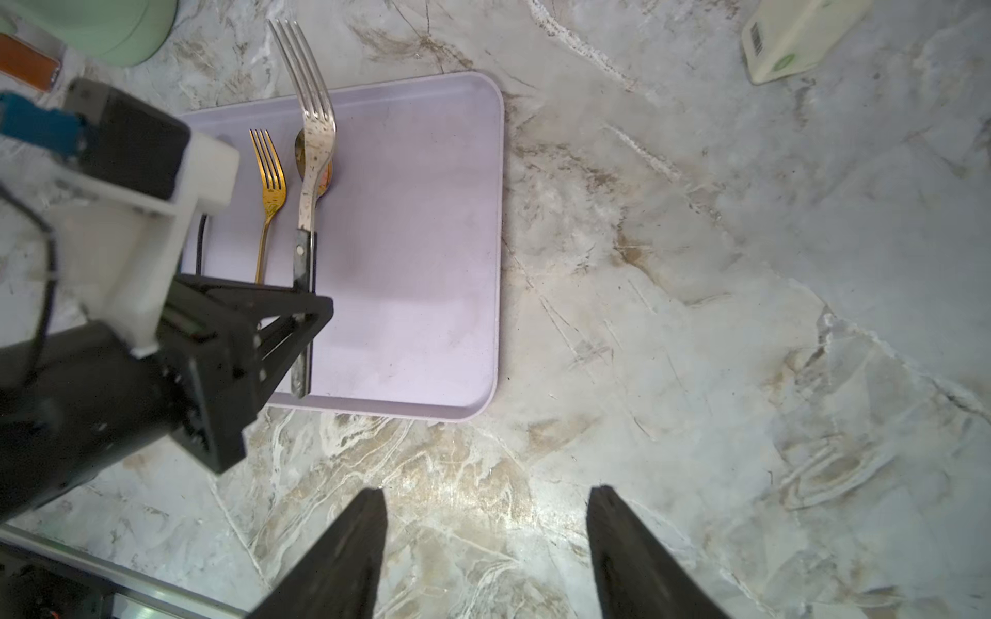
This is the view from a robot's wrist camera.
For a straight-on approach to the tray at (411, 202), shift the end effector 70 mm left and 28 mm up.
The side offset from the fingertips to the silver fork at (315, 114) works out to 121 mm left.
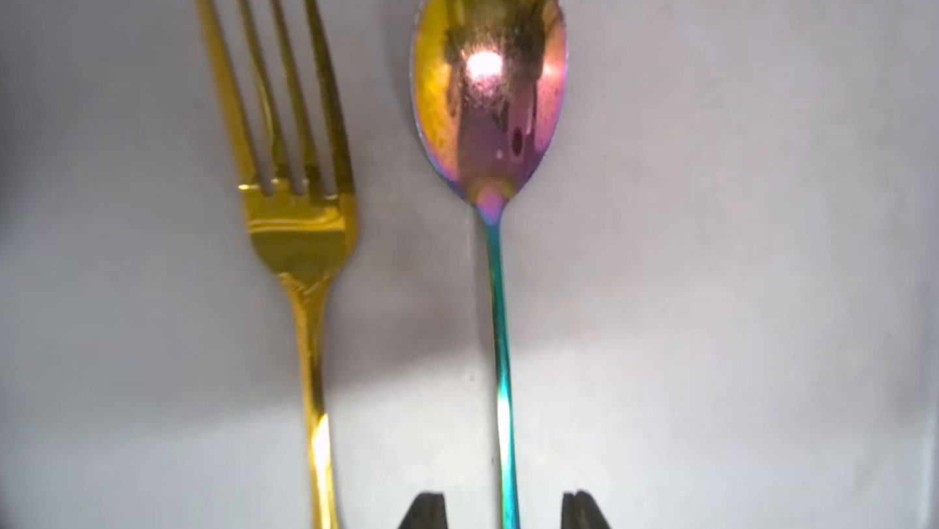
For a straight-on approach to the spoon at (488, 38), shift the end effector 5 mm left and 85 mm up.
